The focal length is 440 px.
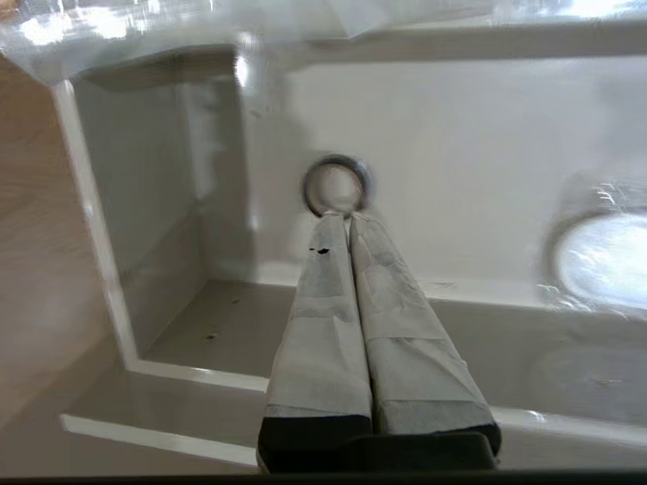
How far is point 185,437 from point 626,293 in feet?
1.310

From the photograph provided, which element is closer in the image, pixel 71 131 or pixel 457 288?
pixel 71 131

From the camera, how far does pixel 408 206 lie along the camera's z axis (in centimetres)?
44.7

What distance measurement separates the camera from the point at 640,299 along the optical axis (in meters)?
0.401

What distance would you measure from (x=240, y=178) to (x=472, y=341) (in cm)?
28.8

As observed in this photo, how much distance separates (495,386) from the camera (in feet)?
1.187

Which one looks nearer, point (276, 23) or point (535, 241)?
point (276, 23)

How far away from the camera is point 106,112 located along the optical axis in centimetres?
33.4

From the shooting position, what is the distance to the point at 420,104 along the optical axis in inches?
16.18

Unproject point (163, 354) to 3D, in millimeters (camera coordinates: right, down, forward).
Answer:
(-147, 104, 399)

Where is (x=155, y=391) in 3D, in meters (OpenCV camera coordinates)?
(-0.145, 0.129, 0.373)

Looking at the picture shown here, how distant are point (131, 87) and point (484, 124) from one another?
0.310 metres

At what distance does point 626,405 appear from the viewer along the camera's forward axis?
33.9cm

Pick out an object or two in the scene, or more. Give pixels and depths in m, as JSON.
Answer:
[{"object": "tape roll", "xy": [337, 186], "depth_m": 0.457}]

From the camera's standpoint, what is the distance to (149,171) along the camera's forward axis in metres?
0.395

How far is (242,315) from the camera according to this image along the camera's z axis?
46.3 cm

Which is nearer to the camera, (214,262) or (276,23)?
(276,23)

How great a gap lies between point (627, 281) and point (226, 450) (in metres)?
0.371
